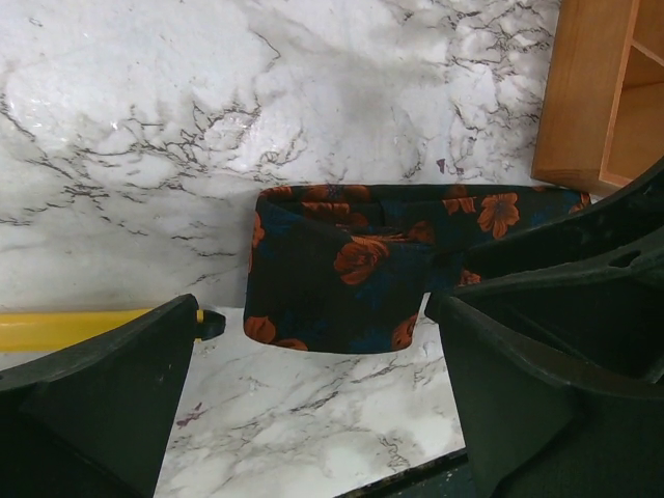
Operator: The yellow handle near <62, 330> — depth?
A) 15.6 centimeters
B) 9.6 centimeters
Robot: A
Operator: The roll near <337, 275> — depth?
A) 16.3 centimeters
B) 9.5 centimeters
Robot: A
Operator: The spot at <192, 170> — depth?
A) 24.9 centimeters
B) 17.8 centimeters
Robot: B
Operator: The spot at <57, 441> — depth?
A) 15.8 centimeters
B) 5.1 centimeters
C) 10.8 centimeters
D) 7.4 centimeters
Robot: D
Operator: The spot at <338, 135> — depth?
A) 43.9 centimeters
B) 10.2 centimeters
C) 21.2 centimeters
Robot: C
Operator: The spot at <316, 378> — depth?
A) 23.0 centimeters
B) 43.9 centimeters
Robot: A
